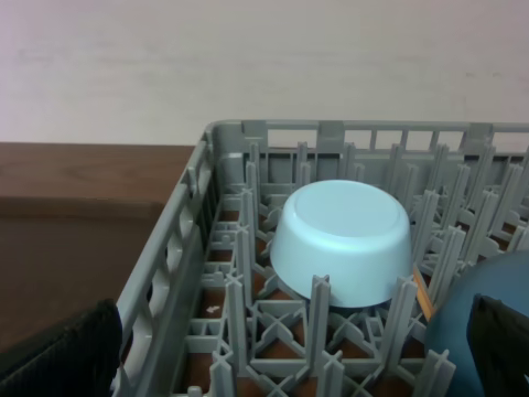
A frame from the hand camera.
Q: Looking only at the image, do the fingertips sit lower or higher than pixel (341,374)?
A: higher
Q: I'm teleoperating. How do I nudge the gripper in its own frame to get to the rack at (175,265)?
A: left 8.3 cm, down 8.5 cm and forward 14.7 cm
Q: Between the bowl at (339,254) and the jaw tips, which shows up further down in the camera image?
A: the jaw tips
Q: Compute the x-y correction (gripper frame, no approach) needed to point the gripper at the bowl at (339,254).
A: right 3.5 cm and down 6.5 cm
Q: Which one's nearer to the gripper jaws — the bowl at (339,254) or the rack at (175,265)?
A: bowl
